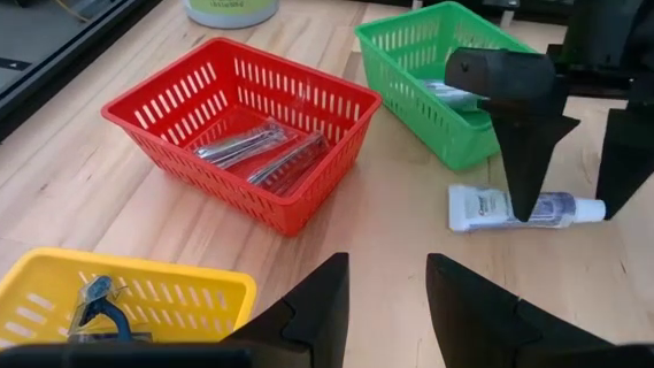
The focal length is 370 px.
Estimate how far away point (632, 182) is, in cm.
23.3
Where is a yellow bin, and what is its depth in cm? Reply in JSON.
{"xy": [185, 303], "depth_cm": 18.5}
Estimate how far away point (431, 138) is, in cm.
29.3
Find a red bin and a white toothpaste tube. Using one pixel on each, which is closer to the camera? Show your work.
Red bin: at (231, 85), depth: about 31.0 cm
White toothpaste tube: at (482, 211), depth: about 25.6 cm
Comparison: 25.6 < 31.0
Closer: white toothpaste tube
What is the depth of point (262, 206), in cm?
21.8
